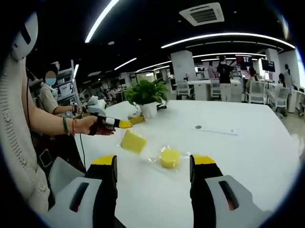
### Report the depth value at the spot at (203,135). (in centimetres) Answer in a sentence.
The z-distance from the camera to the spot at (203,135) is 47.6 cm.

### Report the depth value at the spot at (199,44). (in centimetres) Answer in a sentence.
The z-distance from the camera to the spot at (199,44) is 397.5 cm.

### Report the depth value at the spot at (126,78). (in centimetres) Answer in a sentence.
The z-distance from the camera to the spot at (126,78) is 545.2 cm.

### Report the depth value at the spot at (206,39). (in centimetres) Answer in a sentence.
The z-distance from the camera to the spot at (206,39) is 334.5 cm.

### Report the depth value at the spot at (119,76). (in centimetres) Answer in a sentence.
The z-distance from the camera to the spot at (119,76) is 534.1 cm.

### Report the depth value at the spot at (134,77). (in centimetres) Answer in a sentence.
The z-distance from the camera to the spot at (134,77) is 542.9 cm.

